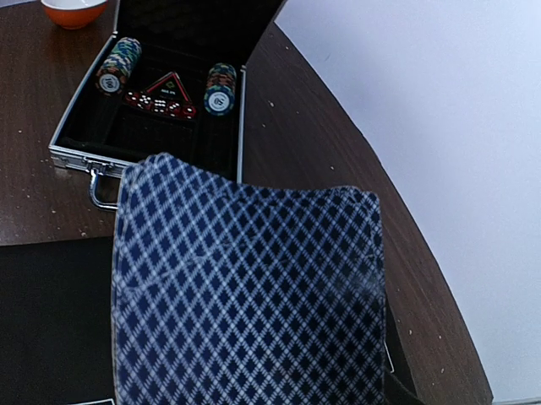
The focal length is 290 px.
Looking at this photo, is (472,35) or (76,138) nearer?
(76,138)

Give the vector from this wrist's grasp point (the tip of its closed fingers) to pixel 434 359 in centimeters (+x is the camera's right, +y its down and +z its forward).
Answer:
(25.5, 20.1, 26.8)

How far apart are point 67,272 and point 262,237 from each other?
23.2 centimetres

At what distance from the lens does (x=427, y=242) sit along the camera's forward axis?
1.585 feet

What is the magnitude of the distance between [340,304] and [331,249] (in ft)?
0.045

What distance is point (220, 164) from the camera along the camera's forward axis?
1.041 feet

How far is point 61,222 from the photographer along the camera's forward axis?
0.221m

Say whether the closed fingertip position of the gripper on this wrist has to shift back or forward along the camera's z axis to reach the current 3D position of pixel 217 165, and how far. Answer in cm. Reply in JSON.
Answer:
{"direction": "forward", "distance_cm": 22.3}

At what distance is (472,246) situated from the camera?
1.366ft

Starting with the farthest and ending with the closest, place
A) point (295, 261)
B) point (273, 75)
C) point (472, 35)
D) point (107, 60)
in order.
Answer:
1. point (273, 75)
2. point (472, 35)
3. point (107, 60)
4. point (295, 261)

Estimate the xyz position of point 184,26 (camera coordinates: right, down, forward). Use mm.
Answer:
(-123, -239, 331)

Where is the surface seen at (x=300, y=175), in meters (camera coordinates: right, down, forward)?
(0.036, -0.034, 0.395)

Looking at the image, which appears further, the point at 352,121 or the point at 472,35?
the point at 352,121

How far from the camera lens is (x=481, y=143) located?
0.370 metres

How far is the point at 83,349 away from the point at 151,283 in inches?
8.76

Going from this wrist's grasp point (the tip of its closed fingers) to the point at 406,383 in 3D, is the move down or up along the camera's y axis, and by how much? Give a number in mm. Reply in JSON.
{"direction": "down", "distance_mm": 193}

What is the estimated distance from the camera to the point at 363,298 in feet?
0.209

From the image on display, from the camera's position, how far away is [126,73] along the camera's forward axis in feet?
0.956

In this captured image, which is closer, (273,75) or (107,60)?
(107,60)

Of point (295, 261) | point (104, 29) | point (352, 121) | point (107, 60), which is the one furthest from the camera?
point (352, 121)

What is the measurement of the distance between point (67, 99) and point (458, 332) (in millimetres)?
717

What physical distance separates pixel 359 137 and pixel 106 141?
0.429 metres

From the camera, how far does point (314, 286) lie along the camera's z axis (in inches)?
2.45

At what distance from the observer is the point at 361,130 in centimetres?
53.6

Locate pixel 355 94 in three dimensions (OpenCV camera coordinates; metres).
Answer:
(0.159, -0.209, 0.523)

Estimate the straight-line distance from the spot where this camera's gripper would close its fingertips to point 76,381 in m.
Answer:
0.205

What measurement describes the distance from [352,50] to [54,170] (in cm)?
53.3
